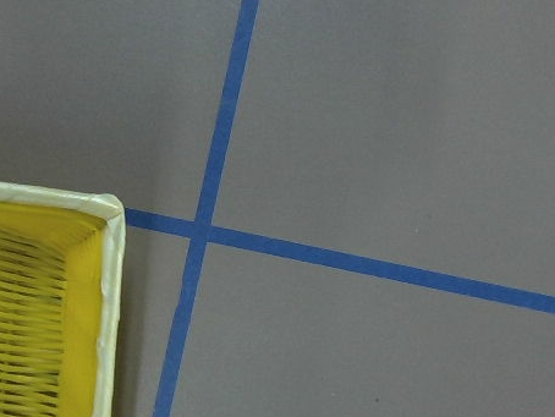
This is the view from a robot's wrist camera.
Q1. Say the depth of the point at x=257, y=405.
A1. 13.3 inches.

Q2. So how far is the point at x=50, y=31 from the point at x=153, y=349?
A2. 7.8 inches.

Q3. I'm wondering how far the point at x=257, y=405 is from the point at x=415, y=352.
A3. 4.0 inches.

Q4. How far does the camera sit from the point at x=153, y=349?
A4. 13.0 inches.

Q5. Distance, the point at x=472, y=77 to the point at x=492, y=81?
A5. 0.5 inches.

